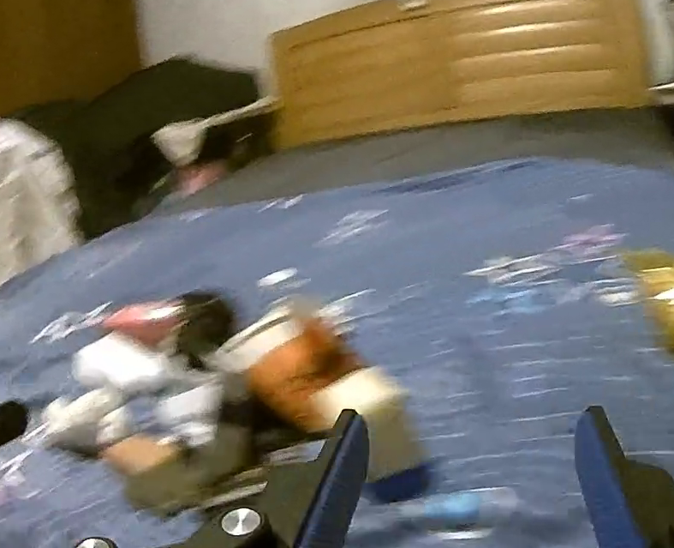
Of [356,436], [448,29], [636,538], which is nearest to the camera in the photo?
[636,538]

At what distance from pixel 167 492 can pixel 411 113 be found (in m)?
1.892

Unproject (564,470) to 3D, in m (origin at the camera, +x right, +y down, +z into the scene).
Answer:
(0.096, 0.087, 0.203)

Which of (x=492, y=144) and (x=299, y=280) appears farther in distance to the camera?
(x=492, y=144)

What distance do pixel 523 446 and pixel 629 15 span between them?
1.836m

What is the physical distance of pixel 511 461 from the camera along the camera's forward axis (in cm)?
22.2

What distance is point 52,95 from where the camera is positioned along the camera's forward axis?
6.771 feet

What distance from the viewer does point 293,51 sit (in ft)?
7.052

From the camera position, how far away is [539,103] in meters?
1.718

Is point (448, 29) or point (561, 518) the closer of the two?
point (561, 518)

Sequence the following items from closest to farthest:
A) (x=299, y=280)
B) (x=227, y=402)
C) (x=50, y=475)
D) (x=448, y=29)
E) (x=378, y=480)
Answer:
(x=378, y=480) < (x=227, y=402) < (x=50, y=475) < (x=299, y=280) < (x=448, y=29)

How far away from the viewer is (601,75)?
1583 millimetres

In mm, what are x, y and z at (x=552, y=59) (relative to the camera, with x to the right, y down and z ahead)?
(733, -779, 1654)

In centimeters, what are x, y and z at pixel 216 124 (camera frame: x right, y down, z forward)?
(-47.9, -55.5, 191.8)

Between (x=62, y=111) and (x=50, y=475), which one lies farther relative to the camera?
(x=62, y=111)

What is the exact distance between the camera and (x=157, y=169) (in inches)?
78.12

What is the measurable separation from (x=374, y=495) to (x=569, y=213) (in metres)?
0.497

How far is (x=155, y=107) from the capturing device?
2.031 meters

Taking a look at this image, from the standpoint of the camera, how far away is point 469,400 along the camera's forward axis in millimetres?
294

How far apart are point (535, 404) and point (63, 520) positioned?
291 millimetres

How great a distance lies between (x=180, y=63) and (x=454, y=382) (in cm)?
241.8

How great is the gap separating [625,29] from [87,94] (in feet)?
7.674

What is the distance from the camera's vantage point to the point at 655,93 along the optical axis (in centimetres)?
127.3
